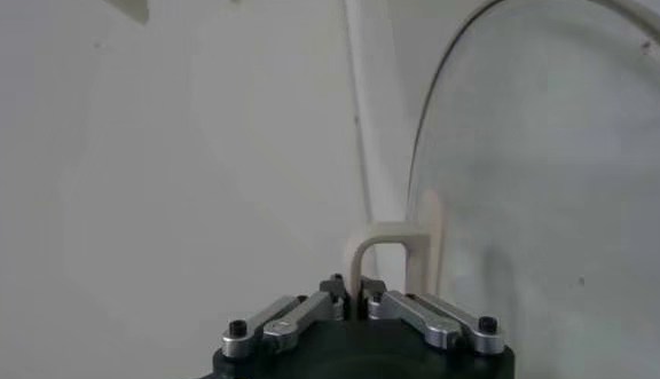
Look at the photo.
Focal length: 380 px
In the real scene, the surface at <173, 249> and the surface at <138, 167> are separated by 118 mm, point to point.
In this photo, of the surface at <173, 249> and the surface at <463, 84>, the one closer to the camera is the surface at <463, 84>.
Relative to the camera, the surface at <32, 257> sits at a depth of 496 mm.
Measured from the camera, the surface at <138, 167> is 496 mm away.
The range from the camera to the surface at <543, 360> is 183 mm.
In this image, the depth of the surface at <540, 278> is roughly 178 mm.
The estimated depth of the surface at <639, 213> from the camera is 123 mm.
